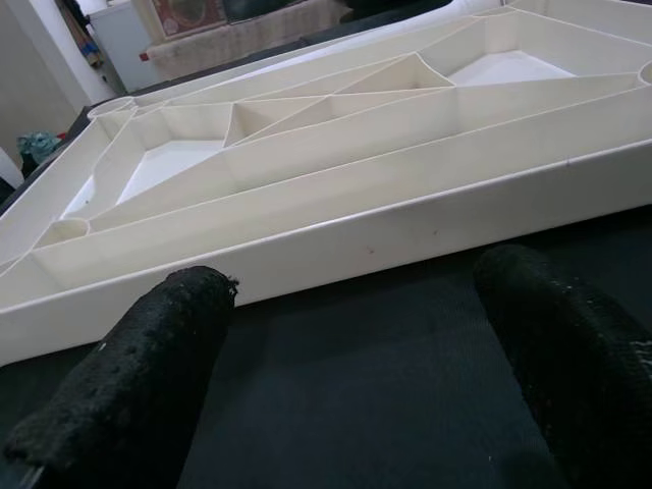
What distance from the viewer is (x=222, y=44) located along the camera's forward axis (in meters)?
1.003

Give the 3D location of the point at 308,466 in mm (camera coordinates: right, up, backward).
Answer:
(-7, -68, -129)

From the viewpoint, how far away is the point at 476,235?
17.1cm

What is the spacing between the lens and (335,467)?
12.7 centimetres

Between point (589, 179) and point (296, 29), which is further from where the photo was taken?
point (296, 29)

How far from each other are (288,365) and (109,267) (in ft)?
0.372

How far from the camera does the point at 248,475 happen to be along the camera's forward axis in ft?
0.432

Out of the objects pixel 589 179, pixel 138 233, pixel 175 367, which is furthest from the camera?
pixel 138 233

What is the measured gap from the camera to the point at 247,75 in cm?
38.6

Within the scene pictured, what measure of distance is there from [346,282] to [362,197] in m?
0.042

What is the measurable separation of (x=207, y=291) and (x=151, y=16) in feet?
3.674

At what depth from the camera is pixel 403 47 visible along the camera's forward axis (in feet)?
1.197

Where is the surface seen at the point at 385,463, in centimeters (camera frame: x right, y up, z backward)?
(1.6, -6.4, -12.4)

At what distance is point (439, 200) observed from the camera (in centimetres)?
16.1

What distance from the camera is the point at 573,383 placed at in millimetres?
68

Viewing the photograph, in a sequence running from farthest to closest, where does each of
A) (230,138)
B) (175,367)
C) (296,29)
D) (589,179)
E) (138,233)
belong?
(296,29) → (230,138) → (138,233) → (589,179) → (175,367)

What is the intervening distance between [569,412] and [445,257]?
0.381 ft

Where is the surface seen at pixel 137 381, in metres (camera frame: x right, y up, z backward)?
(-0.029, -0.020, -0.061)

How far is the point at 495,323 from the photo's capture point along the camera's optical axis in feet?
0.314

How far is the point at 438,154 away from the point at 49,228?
21.1cm

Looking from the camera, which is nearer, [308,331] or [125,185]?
[308,331]

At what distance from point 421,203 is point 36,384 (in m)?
0.185

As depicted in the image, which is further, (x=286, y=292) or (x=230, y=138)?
(x=230, y=138)
